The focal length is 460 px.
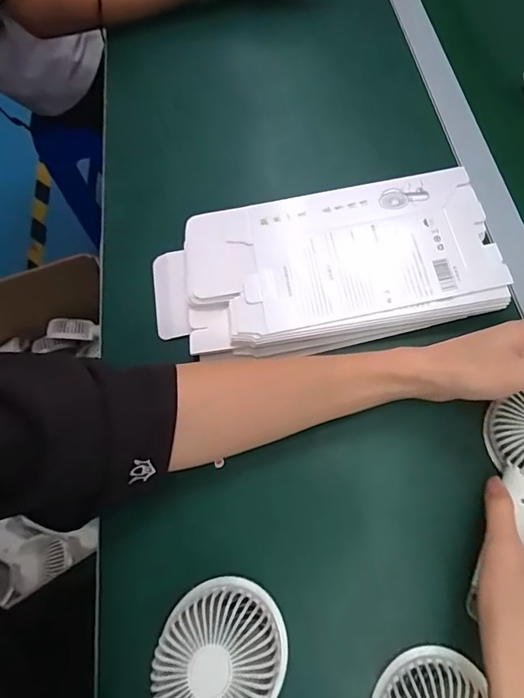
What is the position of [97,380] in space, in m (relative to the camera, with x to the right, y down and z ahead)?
(-0.111, 0.017, 0.350)

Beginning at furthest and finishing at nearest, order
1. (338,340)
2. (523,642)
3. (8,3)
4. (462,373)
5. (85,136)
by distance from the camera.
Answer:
(85,136), (8,3), (338,340), (462,373), (523,642)

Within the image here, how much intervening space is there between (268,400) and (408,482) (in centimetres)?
13.7

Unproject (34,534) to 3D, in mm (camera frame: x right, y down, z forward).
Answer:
(-360, 287, 887)

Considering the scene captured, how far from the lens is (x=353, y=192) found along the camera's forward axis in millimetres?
436

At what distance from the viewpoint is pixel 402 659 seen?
0.357 m

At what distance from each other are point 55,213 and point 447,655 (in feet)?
4.778

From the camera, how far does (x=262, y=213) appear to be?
0.444 metres

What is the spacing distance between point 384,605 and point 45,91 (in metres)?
0.917

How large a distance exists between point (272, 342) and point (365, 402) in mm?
100

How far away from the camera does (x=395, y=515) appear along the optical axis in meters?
0.390

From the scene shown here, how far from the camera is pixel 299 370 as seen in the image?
367 millimetres

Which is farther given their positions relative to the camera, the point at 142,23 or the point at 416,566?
the point at 142,23

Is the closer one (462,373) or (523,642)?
(523,642)

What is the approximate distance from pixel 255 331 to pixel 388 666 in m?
0.263

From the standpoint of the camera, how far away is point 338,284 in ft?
1.363

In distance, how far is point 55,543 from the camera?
0.881 meters

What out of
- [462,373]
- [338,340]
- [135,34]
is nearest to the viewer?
[462,373]

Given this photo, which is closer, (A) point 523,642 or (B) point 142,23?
(A) point 523,642

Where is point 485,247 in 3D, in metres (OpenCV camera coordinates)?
(0.215, -0.098, 0.402)

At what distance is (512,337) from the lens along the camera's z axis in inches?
12.83

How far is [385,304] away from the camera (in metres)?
0.401

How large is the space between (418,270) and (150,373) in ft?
0.812
